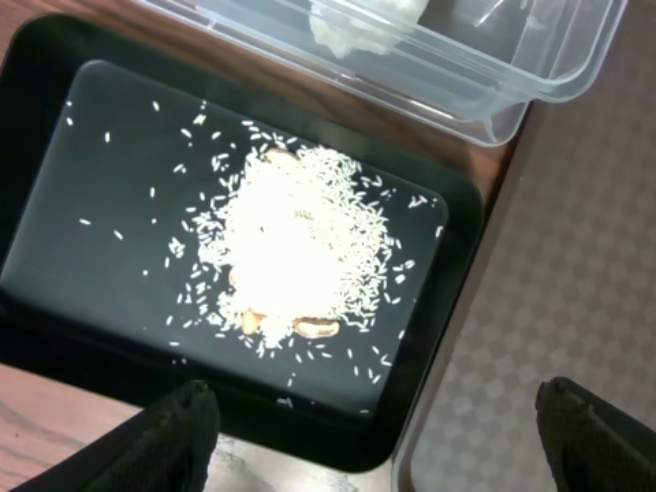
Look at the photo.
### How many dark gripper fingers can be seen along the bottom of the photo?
Two dark gripper fingers can be seen.

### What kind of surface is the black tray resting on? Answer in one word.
Table

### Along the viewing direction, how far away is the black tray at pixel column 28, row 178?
26.5 centimeters.

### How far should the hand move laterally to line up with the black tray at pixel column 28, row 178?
Left: 20.8 centimeters.

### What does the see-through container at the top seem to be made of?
It seems to be made of clear plastic.

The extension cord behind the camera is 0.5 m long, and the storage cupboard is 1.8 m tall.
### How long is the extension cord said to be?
0.5 m

